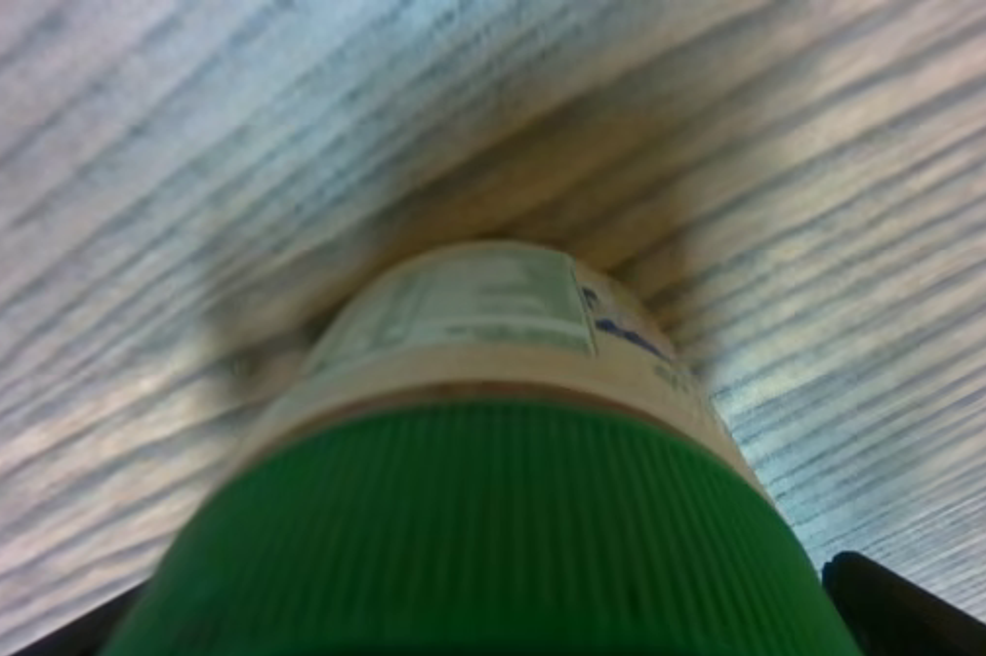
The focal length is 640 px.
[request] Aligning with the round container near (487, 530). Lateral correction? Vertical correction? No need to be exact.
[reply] left 0 centimetres and up 3 centimetres
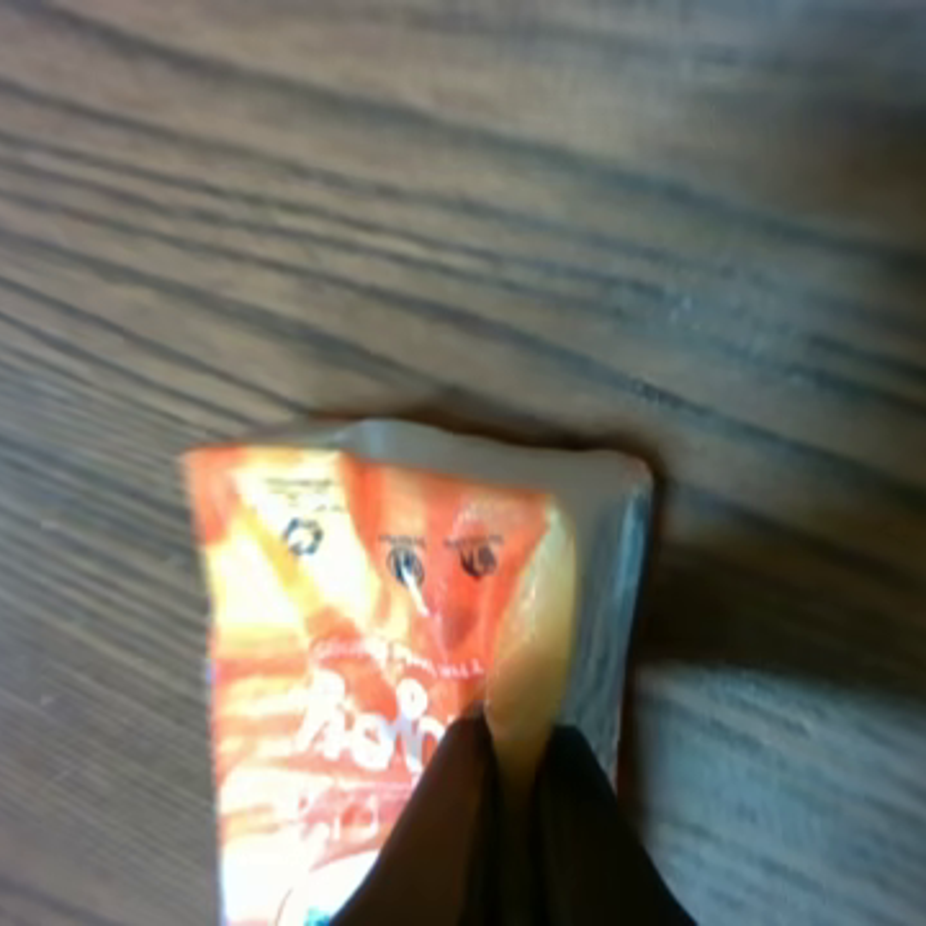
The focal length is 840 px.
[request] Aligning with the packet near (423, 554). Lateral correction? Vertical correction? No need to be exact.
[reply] left 1 centimetre and up 2 centimetres
